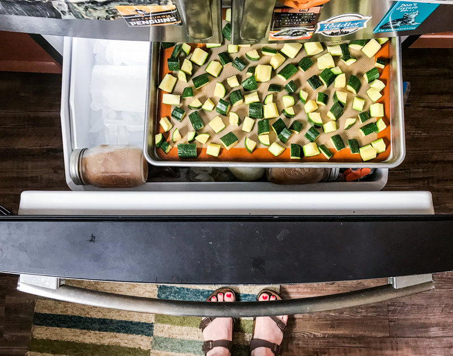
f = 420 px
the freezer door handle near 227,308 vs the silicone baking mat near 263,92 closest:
the freezer door handle
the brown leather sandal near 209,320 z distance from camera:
127 centimeters
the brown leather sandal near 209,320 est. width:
10 centimeters
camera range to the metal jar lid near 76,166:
78 centimeters
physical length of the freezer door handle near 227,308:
64 centimeters
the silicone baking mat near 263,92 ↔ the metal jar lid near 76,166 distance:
37 centimeters
